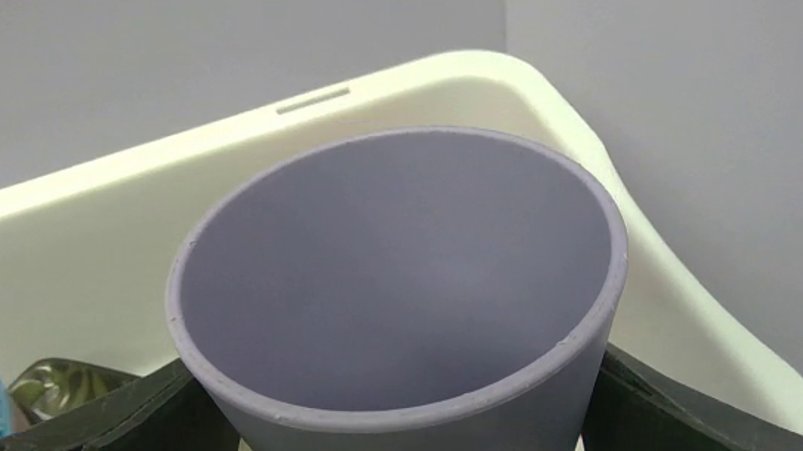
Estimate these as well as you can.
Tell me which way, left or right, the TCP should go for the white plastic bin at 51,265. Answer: left
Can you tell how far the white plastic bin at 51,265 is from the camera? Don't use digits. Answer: two hundred ninety millimetres
